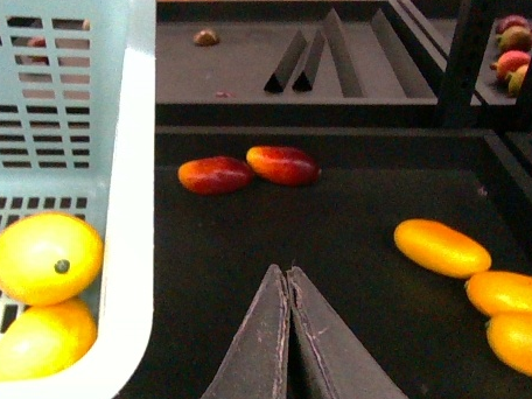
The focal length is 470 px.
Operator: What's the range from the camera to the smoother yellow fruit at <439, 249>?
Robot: Estimated at 597 millimetres.
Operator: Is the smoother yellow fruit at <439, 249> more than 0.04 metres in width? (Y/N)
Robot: Y.
